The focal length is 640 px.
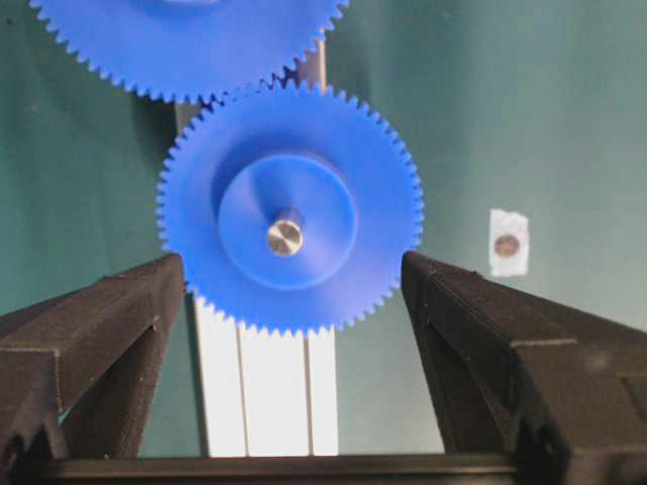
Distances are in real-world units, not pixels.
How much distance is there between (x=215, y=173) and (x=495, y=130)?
13.1 centimetres

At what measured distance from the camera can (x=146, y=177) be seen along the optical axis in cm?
29.7

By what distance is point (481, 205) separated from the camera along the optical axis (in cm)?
29.7

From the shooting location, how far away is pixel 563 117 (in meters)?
0.285

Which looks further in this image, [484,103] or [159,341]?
[484,103]

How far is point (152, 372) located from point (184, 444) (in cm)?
21.2

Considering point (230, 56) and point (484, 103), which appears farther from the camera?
point (484, 103)

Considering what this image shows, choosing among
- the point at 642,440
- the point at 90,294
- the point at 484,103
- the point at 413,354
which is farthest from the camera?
the point at 413,354

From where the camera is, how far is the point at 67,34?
0.777 ft

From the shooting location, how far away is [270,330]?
10.11 inches

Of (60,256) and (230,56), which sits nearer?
(230,56)

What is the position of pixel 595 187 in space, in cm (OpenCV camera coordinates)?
(13.0, -2.3, 29.4)

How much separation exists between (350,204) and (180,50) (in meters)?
0.084

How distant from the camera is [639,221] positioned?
29.8 cm

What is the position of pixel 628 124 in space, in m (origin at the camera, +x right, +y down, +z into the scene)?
(0.141, -0.051, 0.285)

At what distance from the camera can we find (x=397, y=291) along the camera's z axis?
30.9 centimetres

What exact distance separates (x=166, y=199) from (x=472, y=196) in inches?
5.51

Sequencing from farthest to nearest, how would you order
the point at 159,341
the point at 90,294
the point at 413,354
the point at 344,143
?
the point at 413,354 → the point at 344,143 → the point at 159,341 → the point at 90,294

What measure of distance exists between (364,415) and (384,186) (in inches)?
5.77

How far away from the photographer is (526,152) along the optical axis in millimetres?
290

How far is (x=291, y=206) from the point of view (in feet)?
0.760

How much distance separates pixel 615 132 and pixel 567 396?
0.232 meters

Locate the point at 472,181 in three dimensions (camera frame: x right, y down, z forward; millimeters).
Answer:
(73, -26, 294)
